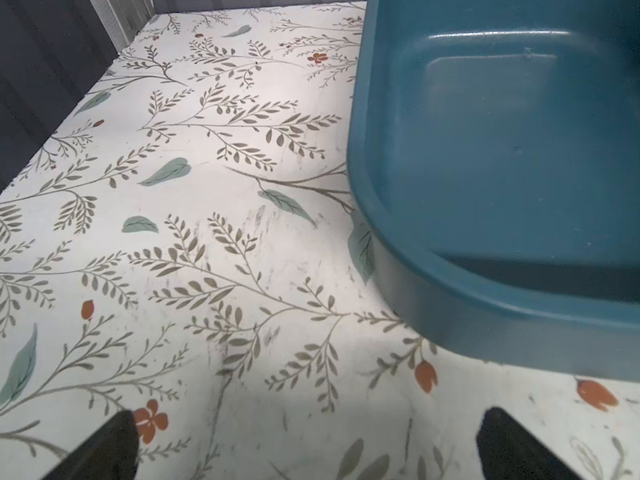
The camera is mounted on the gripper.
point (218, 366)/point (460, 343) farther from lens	point (218, 366)
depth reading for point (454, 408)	5.0 in
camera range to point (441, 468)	4.7 in
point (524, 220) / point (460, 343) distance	3.1 in
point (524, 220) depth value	6.5 in
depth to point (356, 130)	4.5 in
